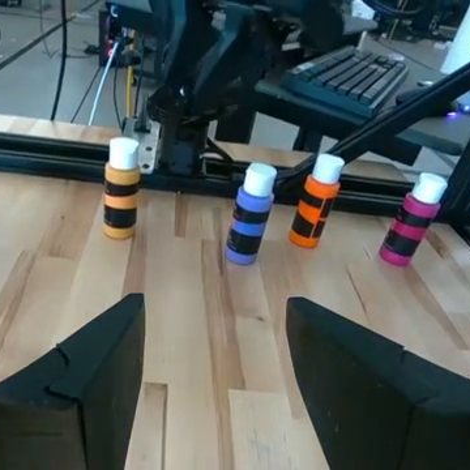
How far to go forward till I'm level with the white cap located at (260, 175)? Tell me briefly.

27.7 centimetres forward.

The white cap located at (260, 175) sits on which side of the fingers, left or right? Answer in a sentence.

For the white cap located at (260, 175), it's right.

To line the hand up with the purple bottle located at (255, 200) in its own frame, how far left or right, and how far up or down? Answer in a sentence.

It's 5.9 centimetres right and 4.4 centimetres down in the gripper's frame.

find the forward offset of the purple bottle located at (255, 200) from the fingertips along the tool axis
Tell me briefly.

Around 27.9 centimetres to go.

